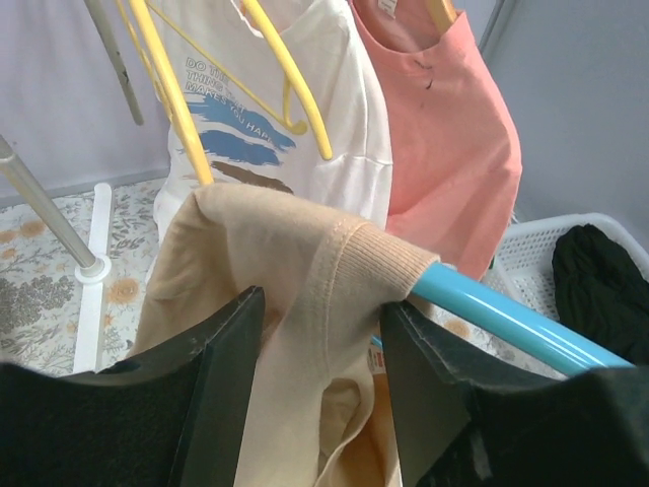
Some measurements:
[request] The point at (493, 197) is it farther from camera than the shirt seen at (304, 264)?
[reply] yes
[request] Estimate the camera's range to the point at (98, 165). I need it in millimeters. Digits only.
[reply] 737
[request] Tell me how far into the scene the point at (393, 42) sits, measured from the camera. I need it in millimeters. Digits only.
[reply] 429
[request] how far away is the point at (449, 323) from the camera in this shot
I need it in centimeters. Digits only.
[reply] 64.0
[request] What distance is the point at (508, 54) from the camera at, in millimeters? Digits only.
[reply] 782
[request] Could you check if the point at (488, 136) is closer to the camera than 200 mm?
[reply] no
